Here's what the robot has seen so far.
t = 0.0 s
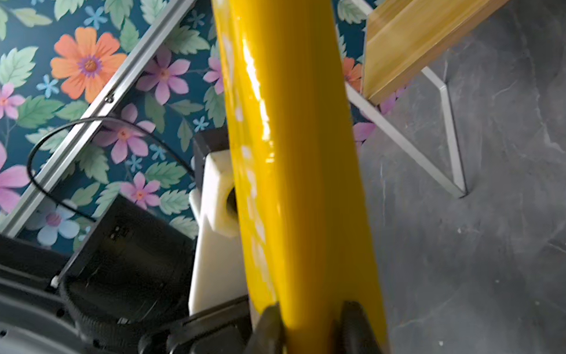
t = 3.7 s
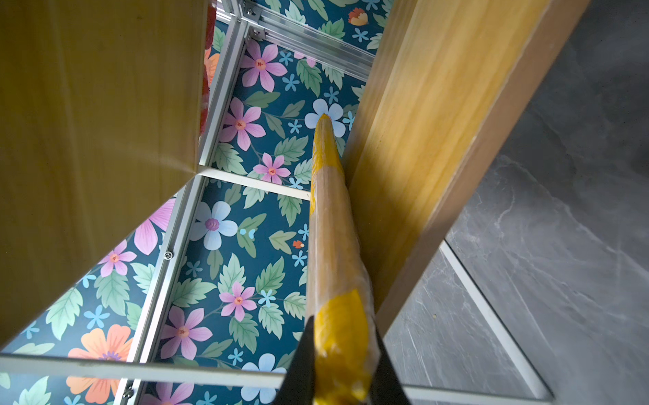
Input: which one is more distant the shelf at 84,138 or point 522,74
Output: The shelf at 84,138.
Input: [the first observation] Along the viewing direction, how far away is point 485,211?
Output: About 400 millimetres.
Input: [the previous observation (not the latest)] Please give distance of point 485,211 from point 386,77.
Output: About 167 millimetres.
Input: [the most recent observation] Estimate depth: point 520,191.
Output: About 213 millimetres.
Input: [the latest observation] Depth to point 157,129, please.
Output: About 188 millimetres.
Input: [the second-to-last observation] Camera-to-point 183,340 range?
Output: About 187 millimetres.
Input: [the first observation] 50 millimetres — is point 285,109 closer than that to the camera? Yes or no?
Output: No.
